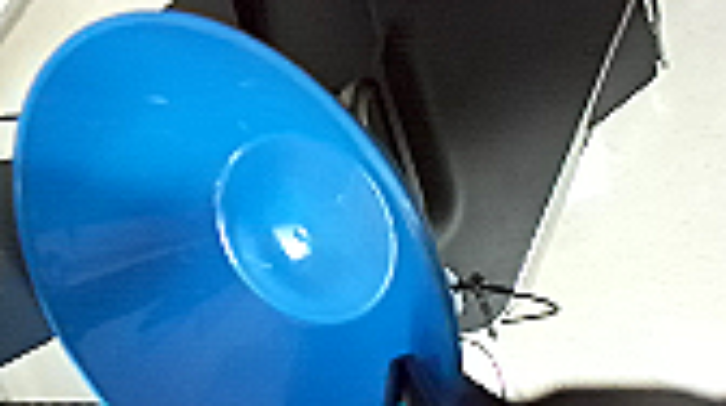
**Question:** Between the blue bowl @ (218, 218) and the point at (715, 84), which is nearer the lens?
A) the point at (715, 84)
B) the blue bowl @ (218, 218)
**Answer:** B

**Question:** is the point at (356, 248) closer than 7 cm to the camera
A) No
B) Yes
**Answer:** A

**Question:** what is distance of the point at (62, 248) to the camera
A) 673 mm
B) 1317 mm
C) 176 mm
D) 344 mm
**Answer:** C

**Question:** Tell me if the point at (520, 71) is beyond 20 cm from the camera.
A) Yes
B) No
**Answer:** A

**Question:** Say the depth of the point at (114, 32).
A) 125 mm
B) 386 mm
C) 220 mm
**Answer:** A

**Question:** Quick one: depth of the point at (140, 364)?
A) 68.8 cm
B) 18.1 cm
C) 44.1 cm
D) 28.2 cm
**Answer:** B

